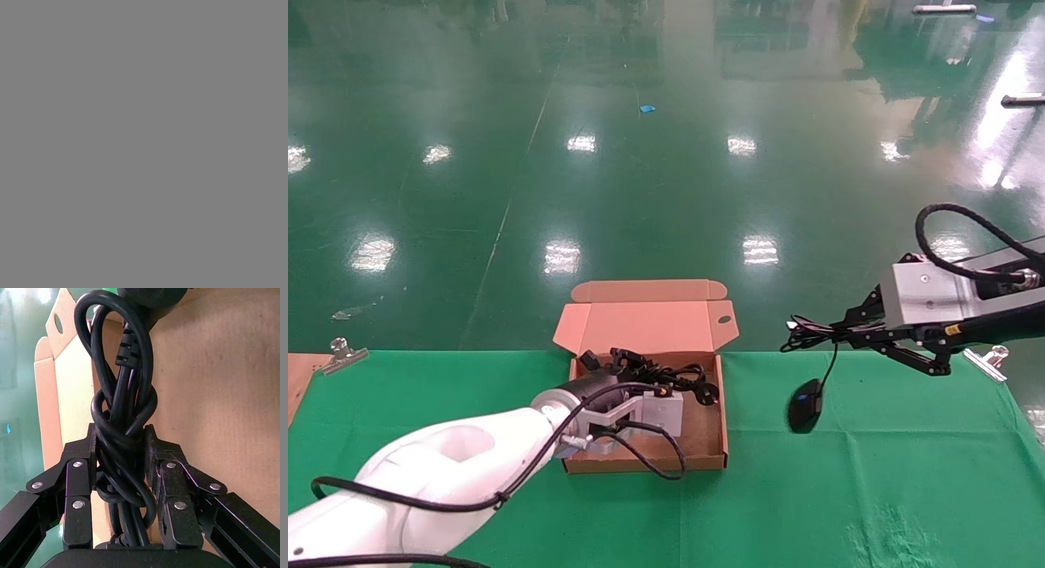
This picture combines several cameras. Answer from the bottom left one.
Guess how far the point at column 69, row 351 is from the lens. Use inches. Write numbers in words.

thirteen inches

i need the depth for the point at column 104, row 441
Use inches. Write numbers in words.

six inches

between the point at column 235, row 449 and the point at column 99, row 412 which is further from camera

the point at column 235, row 449

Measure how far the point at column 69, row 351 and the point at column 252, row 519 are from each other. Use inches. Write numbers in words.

twelve inches

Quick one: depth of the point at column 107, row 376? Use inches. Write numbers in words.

six inches

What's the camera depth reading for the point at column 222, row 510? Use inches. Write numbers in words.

four inches

